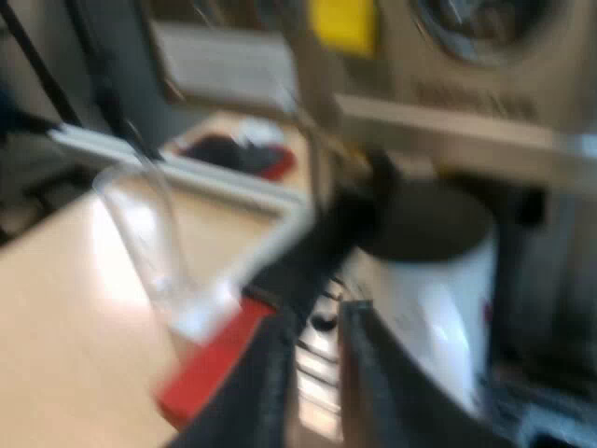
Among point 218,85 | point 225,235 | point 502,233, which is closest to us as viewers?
point 218,85

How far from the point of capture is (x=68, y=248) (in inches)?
23.25

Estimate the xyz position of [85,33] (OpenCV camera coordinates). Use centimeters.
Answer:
(-51.8, -47.1, 134.5)

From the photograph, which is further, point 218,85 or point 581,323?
point 581,323

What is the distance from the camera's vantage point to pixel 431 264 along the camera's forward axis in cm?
25.9

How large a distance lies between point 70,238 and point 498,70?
1.756 ft

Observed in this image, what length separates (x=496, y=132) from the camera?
18.2cm

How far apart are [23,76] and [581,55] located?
4.932 feet

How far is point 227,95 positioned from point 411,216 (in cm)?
10.8

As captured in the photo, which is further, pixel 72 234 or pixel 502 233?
pixel 72 234

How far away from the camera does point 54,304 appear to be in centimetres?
52.1

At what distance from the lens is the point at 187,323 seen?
1.360 ft

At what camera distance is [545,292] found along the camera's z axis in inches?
12.92

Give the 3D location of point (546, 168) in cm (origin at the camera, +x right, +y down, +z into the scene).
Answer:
(7.5, -2.1, 18.0)

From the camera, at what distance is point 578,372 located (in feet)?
1.10

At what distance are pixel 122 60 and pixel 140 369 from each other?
125.6 cm

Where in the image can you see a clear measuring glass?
[149,233]

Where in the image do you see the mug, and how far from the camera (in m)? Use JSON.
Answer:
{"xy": [438, 289], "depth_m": 0.264}

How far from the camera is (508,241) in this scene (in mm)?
312
